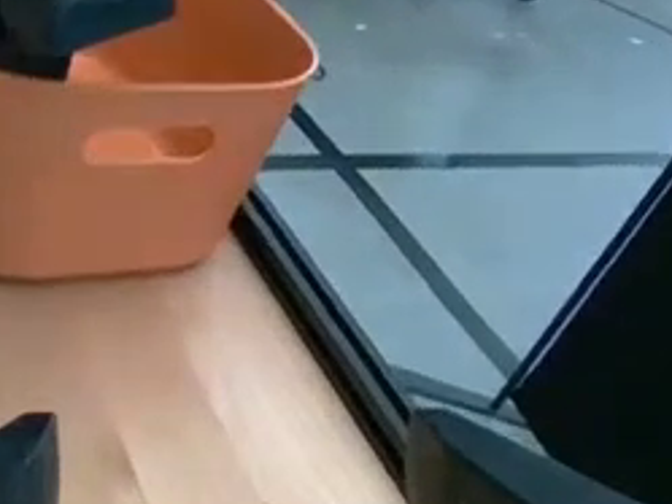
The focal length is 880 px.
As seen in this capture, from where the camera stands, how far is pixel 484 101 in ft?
9.698

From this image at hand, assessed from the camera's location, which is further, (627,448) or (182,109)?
(627,448)

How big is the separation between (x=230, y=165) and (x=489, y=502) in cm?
34.3

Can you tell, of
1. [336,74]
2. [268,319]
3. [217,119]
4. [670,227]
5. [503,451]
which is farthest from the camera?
[336,74]

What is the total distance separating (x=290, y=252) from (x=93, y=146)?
4.80 inches

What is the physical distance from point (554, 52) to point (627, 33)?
0.604 meters

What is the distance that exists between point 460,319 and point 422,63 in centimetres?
132.6

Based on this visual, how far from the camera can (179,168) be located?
15.64 inches

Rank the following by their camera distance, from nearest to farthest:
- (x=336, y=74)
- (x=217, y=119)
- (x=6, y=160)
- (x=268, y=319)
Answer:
(x=6, y=160) < (x=217, y=119) < (x=268, y=319) < (x=336, y=74)

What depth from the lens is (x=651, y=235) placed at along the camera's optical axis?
1528 mm

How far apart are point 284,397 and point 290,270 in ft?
0.245

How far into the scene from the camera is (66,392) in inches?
14.21

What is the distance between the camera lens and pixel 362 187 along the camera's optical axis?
2.289 m

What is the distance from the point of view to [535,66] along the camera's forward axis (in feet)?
10.914

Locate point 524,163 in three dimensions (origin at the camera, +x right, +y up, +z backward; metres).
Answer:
(0.516, 0.251, -2.689)

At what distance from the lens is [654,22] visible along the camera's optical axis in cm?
400.6

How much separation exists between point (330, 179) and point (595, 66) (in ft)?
5.324

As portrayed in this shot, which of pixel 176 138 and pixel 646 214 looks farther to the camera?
pixel 646 214

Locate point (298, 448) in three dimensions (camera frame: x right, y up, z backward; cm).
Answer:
(-1.8, -8.6, -38.4)

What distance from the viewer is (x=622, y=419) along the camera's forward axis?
5.129 feet

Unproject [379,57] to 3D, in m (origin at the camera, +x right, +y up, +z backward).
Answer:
(0.120, 0.628, -2.967)

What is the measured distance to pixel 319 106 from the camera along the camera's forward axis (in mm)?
2576

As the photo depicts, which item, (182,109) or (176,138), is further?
(176,138)
